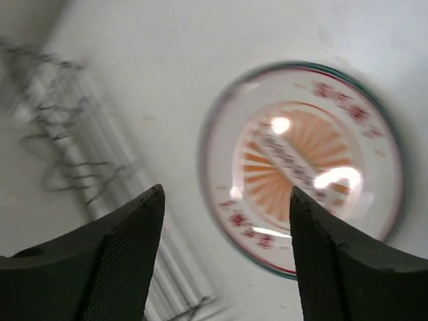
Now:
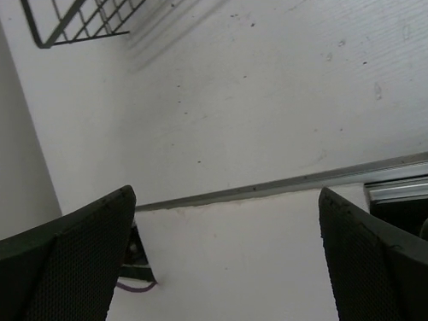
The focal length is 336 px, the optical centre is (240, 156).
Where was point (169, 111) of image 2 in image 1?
out of view
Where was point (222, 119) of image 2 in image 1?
out of view
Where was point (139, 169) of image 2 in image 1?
out of view
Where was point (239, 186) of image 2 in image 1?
out of view
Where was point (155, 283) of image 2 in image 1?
out of view
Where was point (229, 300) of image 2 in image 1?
out of view
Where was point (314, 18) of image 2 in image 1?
out of view
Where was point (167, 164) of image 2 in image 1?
out of view
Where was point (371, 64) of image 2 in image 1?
out of view
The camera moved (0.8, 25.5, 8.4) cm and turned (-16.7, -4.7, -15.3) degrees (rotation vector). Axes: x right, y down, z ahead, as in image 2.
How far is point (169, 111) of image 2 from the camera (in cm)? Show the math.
Same point in image 1: out of view, so can't triangulate
Depth ≈ 45.3 cm
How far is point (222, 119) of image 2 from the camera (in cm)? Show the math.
Same point in image 1: out of view, so can't triangulate
Depth ≈ 39.3 cm
